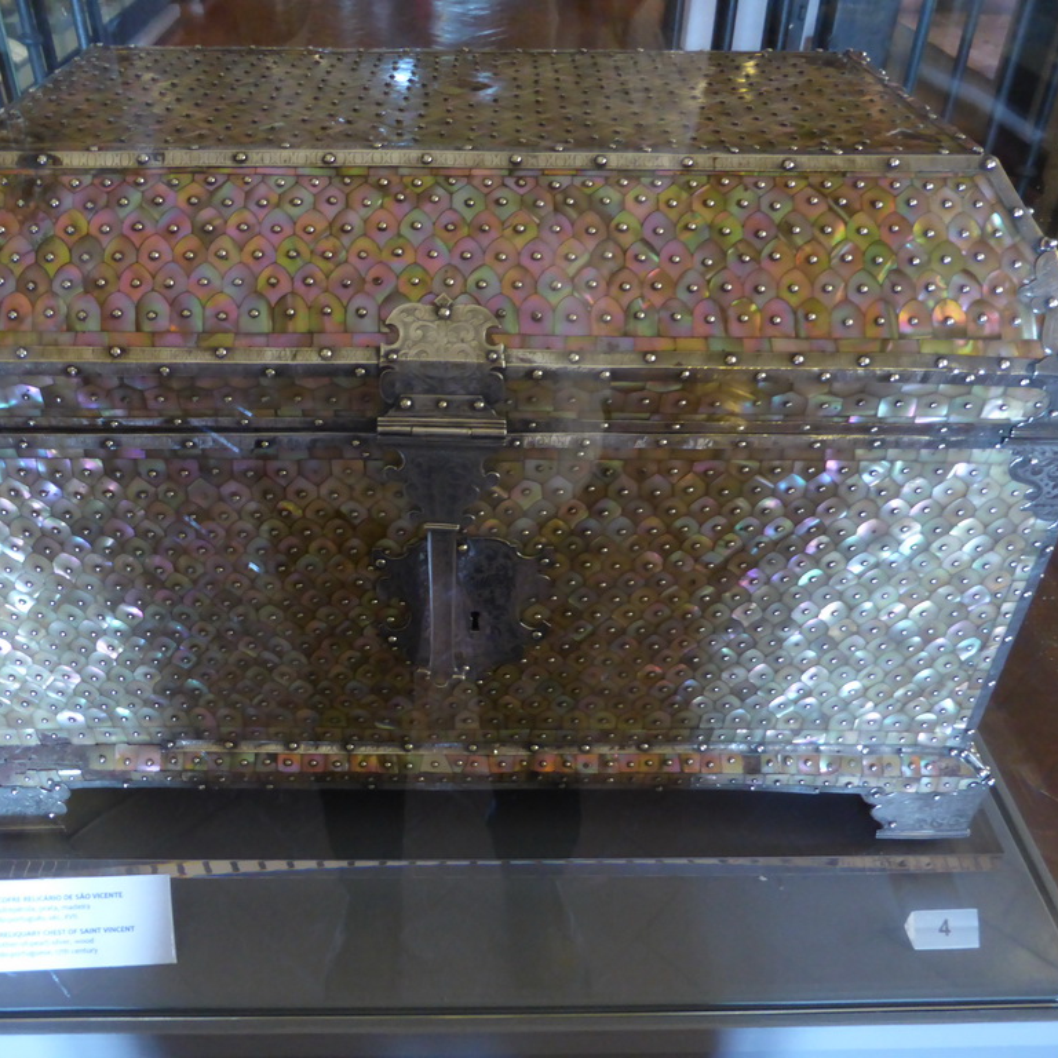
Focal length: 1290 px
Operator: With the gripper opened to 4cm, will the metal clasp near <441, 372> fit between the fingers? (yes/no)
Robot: no
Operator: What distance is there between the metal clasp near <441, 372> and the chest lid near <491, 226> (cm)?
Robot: around 8.4cm
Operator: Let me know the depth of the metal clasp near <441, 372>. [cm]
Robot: around 64.6cm
